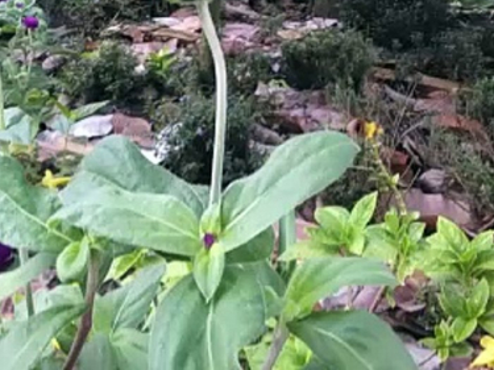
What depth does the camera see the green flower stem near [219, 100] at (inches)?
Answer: about 18.9 inches
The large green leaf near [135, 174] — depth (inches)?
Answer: about 20.6 inches
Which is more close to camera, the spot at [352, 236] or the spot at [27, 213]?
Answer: the spot at [27, 213]
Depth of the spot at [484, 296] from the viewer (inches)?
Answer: about 26.8 inches
